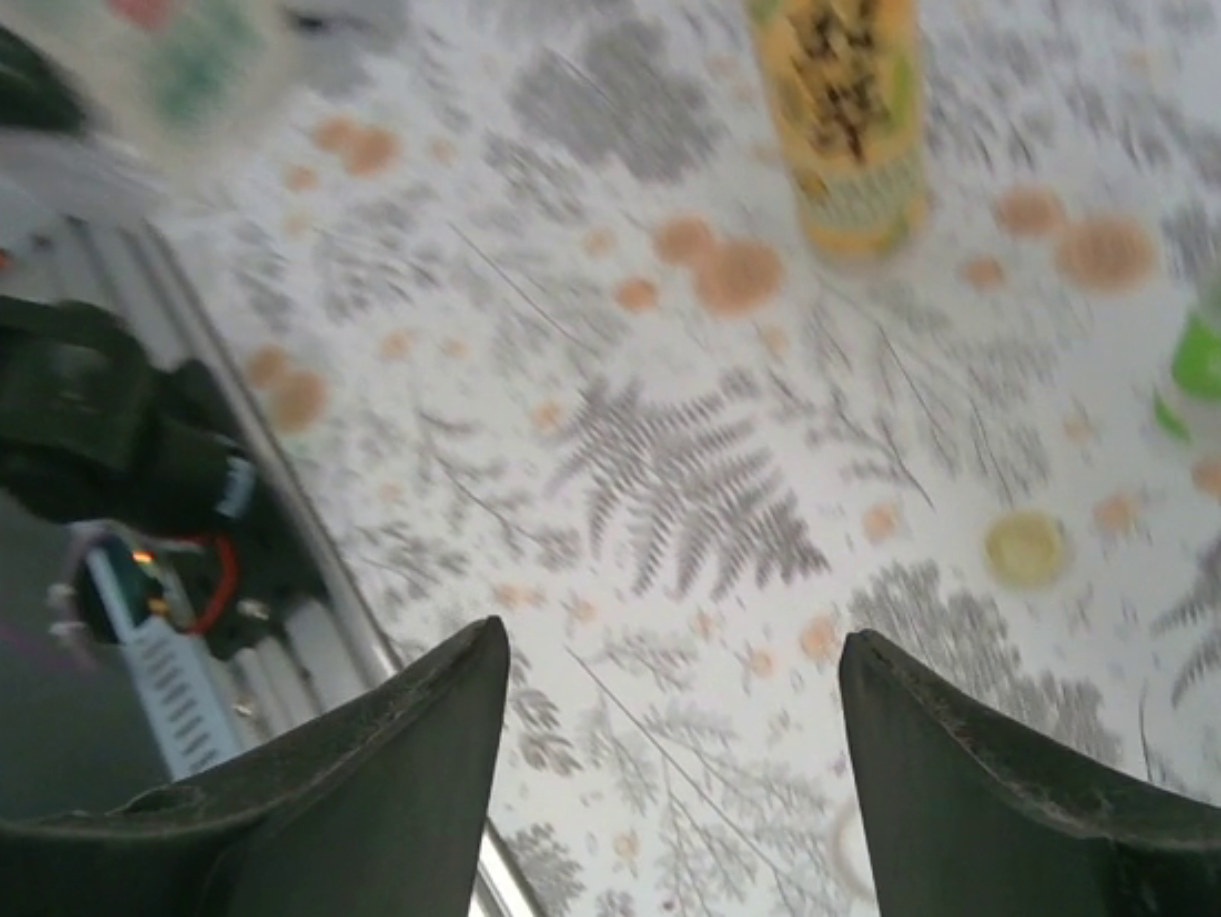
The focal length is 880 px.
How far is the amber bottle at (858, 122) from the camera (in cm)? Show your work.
Real size ≈ 6.0 cm
Opposite edges: (777, 133), (922, 115)
Size in the image = sqrt((922 - 777)^2 + (133 - 115)^2) = 146 px
Distance = focal length * real size / size in the image = 880 * 6.0 / 146 = 36.2 cm
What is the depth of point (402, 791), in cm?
9.4
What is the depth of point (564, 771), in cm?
38.9
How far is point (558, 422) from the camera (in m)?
0.453
